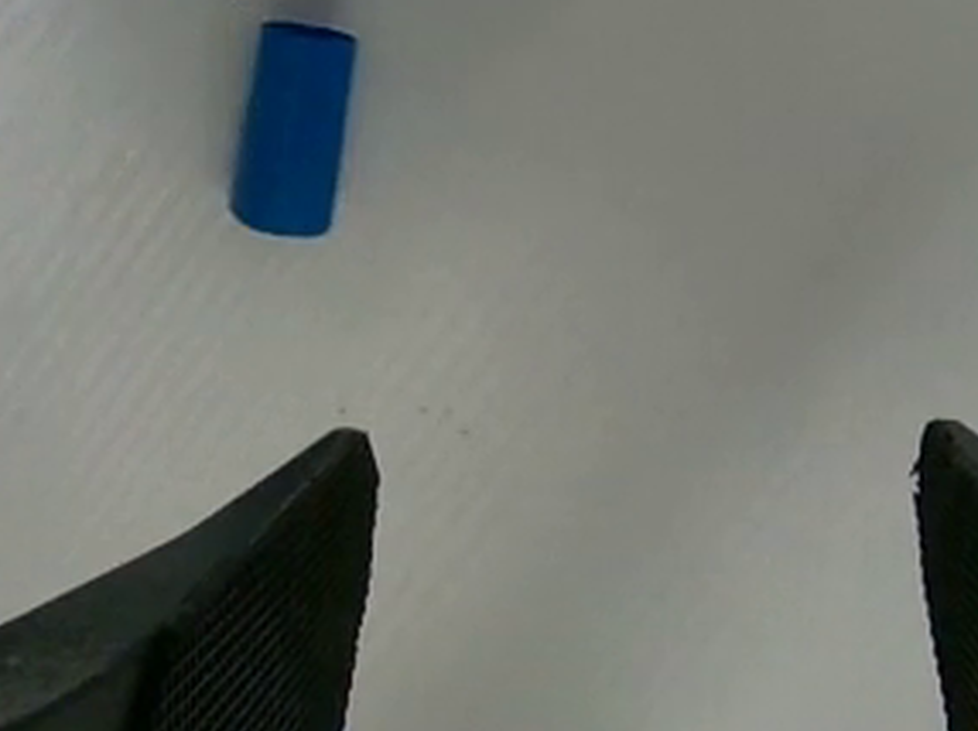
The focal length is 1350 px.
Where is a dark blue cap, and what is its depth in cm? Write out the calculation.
Location: (302, 66)
Edge pixels: (278, 235), (308, 25)
Size in the image = sqrt((308 - 278)**2 + (235 - 25)**2) = 212 px
Actual size ~ 3.2 cm
Depth = focal length * actual size / size in the image = 1350 * 3.2 / 212 = 20.4 cm
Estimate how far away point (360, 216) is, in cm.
22.1
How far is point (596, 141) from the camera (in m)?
0.230
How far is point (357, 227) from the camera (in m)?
0.222
